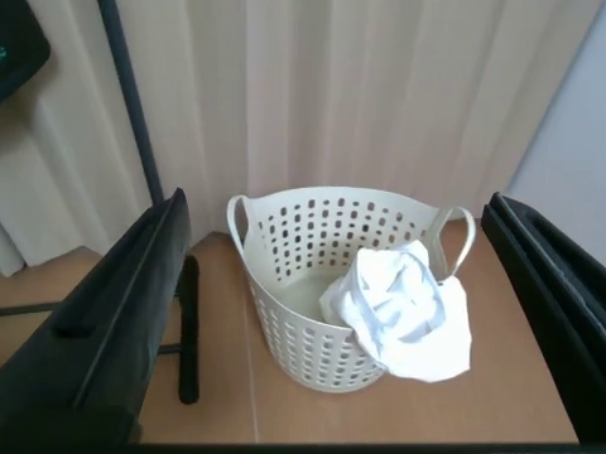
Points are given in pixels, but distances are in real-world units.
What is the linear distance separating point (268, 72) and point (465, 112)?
1.717 ft

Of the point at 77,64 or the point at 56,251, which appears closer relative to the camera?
the point at 77,64

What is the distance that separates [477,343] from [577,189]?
1.534ft

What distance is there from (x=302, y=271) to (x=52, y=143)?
2.129 feet

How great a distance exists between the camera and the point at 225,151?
1.032 metres

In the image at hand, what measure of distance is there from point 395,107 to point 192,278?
689 millimetres

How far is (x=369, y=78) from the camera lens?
93.8cm

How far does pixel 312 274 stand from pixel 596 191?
0.727 meters

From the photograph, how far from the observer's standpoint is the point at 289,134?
103.3 cm

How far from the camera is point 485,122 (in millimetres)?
1091

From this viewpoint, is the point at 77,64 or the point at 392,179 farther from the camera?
the point at 392,179

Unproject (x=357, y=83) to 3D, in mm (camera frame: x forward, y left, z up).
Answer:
(940, -127, 329)

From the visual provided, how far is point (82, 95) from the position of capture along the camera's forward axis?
2.874 feet

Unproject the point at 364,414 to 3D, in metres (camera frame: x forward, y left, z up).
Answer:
(0.899, -0.136, -0.414)

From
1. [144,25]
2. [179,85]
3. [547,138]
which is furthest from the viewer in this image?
[547,138]

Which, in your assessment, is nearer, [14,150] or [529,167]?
[14,150]

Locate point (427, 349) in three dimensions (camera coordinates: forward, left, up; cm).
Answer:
(62.4, -19.1, -18.9)

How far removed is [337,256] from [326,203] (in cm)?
17.9

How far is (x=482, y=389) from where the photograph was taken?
95.2 cm

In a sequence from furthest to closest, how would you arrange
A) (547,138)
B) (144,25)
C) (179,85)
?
(547,138)
(179,85)
(144,25)

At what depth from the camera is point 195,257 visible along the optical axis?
1.160 metres

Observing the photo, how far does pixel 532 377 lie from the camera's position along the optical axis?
98.1 centimetres

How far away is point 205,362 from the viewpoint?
0.967 meters
